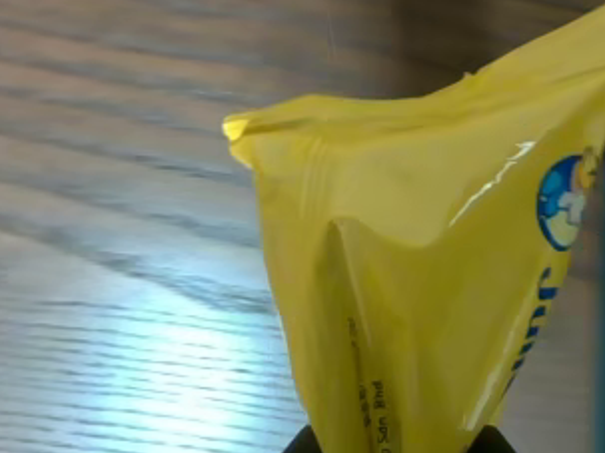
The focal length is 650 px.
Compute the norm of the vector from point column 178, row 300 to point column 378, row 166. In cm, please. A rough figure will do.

12 cm.

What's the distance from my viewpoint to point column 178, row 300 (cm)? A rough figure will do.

19 cm.

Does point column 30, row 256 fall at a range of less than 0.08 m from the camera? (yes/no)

No.

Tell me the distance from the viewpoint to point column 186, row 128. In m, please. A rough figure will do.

0.18 m.

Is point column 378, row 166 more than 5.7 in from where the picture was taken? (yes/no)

No.

